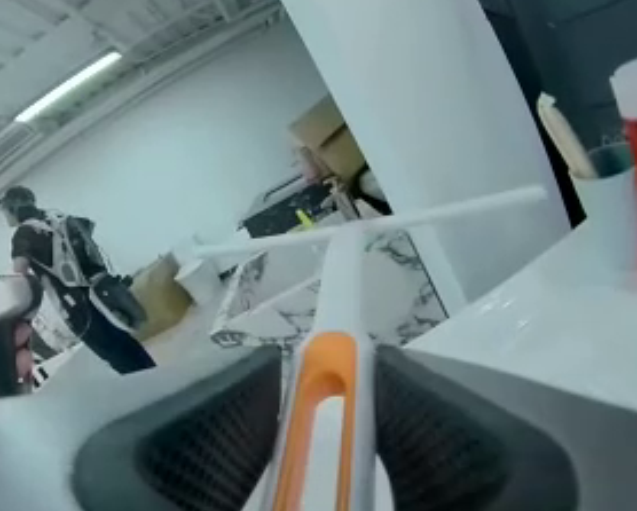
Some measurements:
(1) In this picture, how far from the camera is point 521,113?
Solution: approx. 0.46 meters
(2) In this picture, how far from the camera is point 35,60?
Solution: approx. 2.13 meters
(3) In this picture, how far from the camera is point 115,159?
Solution: approx. 3.55 meters
(4) In this picture, how far from the camera is point 292,262?
Solution: approx. 1.11 meters
(5) In this picture, how far from the camera is point 140,85?
Solution: approx. 3.28 meters
(6) In this picture, how far from the camera is point 466,74?
Solution: approx. 0.44 meters
(7) Are the camera and point 301,202 separated by more than 0.7 meters? True or false?
Solution: true
